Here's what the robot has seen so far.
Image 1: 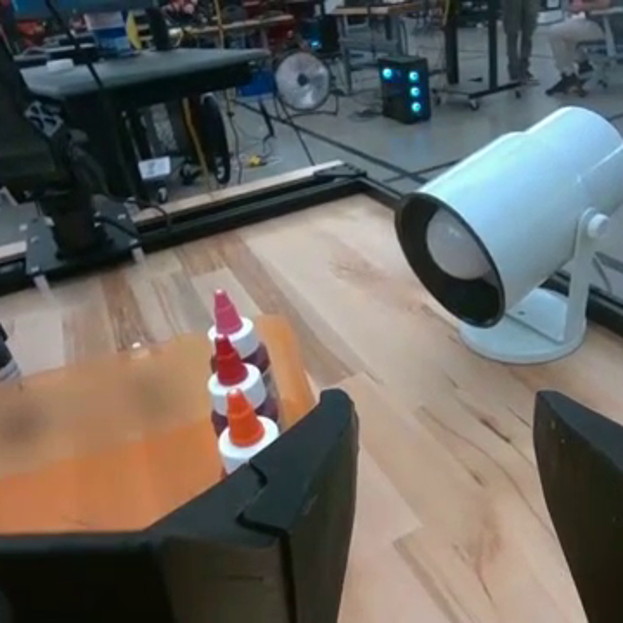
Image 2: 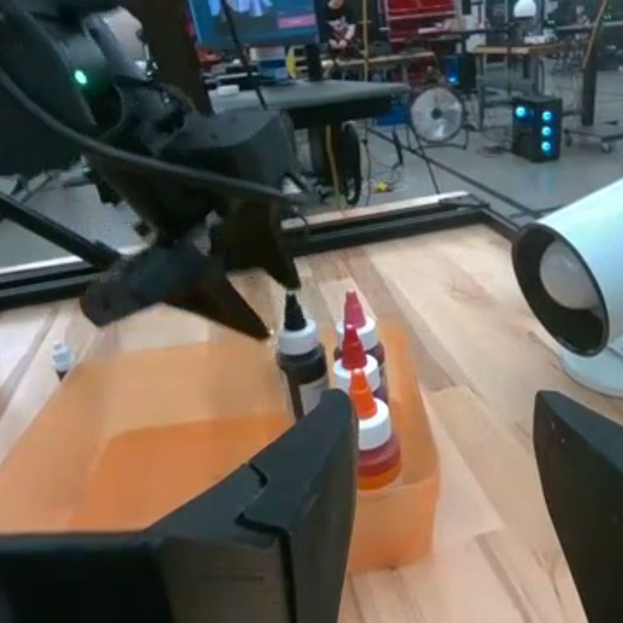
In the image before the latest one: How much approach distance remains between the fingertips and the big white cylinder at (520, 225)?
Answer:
about 25.8 centimetres
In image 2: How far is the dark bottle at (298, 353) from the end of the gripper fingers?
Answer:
about 28.1 centimetres
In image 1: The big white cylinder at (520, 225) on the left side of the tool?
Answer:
nope
